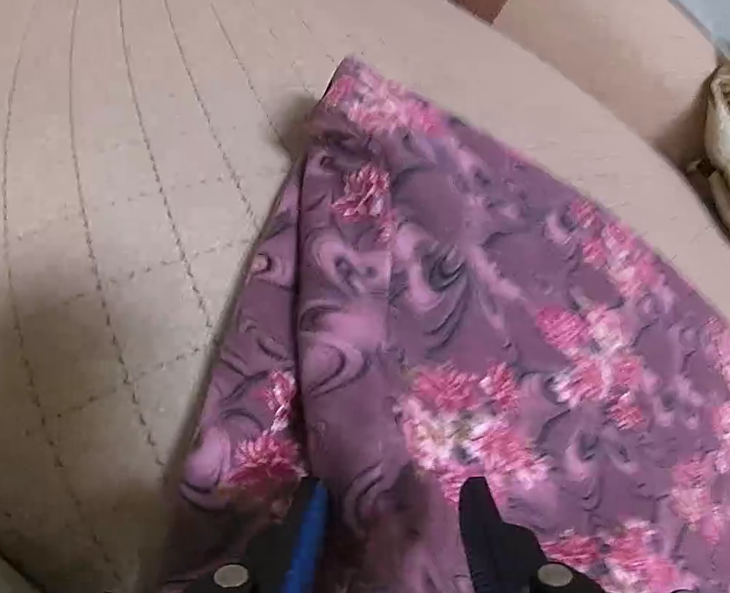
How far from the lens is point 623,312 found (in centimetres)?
20.1

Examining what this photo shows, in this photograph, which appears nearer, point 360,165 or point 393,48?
point 360,165

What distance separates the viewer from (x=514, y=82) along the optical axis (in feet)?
1.261

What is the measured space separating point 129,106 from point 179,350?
0.132 m

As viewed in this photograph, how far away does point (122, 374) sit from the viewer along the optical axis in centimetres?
12.7

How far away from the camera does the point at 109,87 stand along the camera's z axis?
186 millimetres

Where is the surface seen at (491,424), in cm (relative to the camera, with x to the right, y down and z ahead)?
(4.4, 4.4, 14.6)

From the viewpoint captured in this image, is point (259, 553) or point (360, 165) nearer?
point (259, 553)

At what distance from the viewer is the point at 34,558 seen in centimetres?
8.8

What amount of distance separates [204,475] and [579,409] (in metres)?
0.144

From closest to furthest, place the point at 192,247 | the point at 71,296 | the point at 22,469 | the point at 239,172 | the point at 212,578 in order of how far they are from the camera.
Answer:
the point at 212,578, the point at 22,469, the point at 71,296, the point at 192,247, the point at 239,172

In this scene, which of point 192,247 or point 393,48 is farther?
point 393,48

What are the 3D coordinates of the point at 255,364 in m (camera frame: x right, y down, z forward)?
(-0.034, 0.021, 0.138)

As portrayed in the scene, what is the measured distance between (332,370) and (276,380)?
1.8cm

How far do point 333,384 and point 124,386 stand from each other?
0.222ft

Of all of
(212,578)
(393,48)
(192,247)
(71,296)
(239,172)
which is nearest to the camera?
(212,578)

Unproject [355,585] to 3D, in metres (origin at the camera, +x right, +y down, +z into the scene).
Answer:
(-0.003, 0.077, 0.103)

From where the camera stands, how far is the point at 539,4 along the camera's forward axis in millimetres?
466

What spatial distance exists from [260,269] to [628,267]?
18.8 centimetres

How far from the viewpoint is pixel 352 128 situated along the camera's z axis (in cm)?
17.0

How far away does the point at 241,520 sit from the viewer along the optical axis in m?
0.116

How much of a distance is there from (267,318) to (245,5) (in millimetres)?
264

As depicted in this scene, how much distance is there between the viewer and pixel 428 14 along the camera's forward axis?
39.7cm
